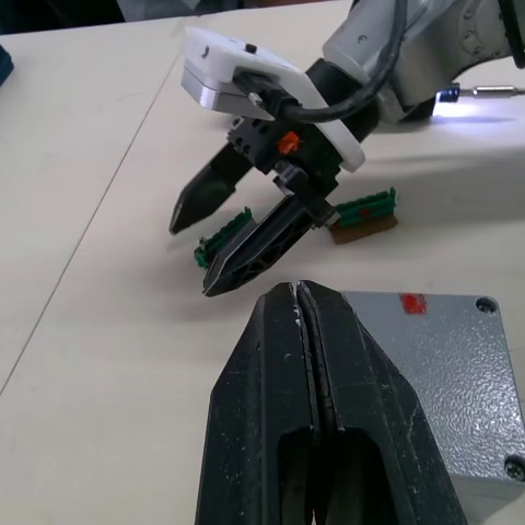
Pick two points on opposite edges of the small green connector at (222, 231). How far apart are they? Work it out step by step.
Actual span ≈ 4.1 cm
Edge pixels: (197, 261), (239, 213)
Span in pixels = √((239 − 197)² + (261 − 213)²) = 64 px
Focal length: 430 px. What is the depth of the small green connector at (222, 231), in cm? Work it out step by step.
Distance from the camera = focal length × actual span / span in pixels = 430 × 4.1 / 64 = 27.5 cm
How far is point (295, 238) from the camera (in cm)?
23.7
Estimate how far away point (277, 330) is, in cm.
7.3
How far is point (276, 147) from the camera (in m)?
0.22
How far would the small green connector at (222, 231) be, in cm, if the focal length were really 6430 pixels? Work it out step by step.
Distance from the camera = focal length × actual span / span in pixels = 6430 × 4.1 / 64 = 411.9 cm
